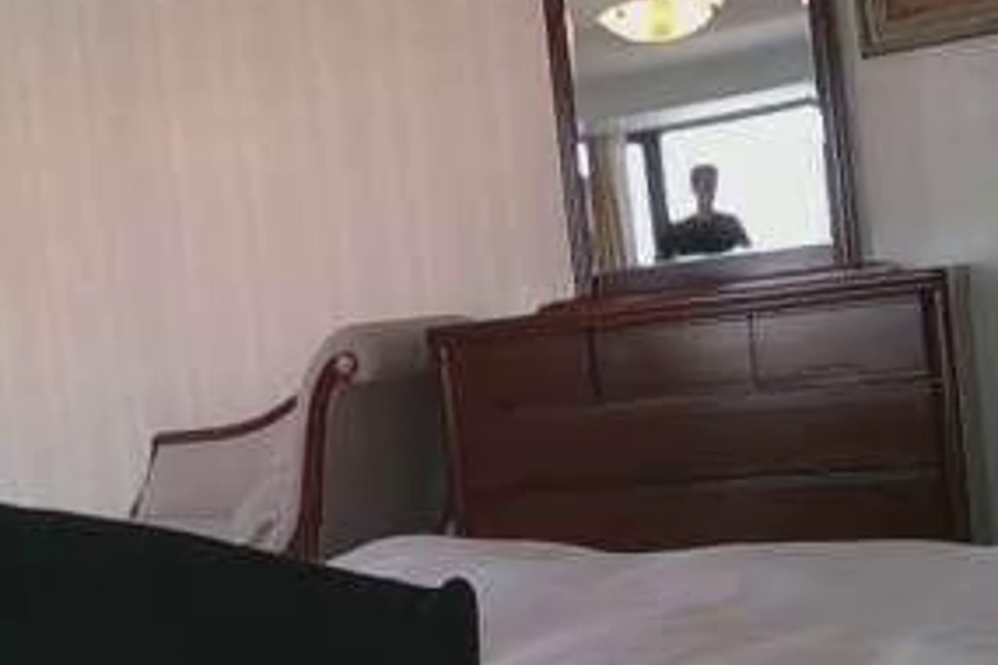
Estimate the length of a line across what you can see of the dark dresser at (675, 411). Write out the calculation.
Real size ≈ 113.2 cm
Endpoints: (445, 420), (960, 402)
Apparent size = sqrt((960 - 445)^2 + (420 - 402)^2) = 515 px
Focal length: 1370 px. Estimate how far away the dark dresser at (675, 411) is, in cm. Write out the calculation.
Distance from the camera = focal length * real size / apparent size = 1370 * 113.2 / 515 = 301.1 cm
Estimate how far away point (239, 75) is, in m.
3.99
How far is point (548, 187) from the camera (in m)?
3.59
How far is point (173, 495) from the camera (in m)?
4.03
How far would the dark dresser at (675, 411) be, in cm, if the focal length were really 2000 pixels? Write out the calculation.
Distance from the camera = focal length * real size / apparent size = 2000 * 113.2 / 515 = 439.6 cm
